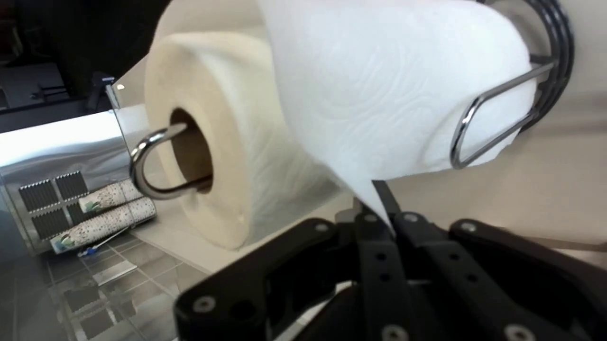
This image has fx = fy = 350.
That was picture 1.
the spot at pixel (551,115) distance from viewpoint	0.325 m
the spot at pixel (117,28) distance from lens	3.427 m
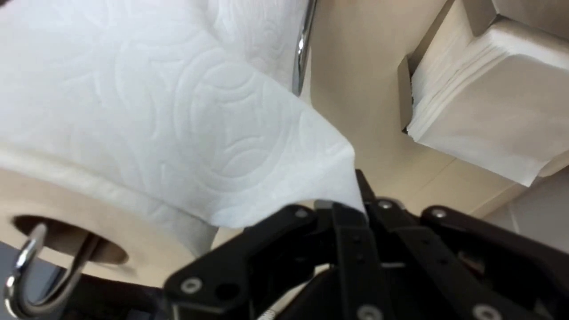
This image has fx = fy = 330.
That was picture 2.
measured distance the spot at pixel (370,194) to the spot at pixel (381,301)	0.074 m
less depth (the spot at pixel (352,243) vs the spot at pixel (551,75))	the spot at pixel (352,243)
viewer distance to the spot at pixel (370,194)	0.142 m
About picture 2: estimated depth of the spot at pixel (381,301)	0.072 m
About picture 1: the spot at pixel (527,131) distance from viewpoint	0.345 m
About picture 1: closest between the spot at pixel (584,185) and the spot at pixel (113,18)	the spot at pixel (584,185)
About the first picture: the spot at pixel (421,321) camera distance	0.082 m
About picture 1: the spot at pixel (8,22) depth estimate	5.104 m
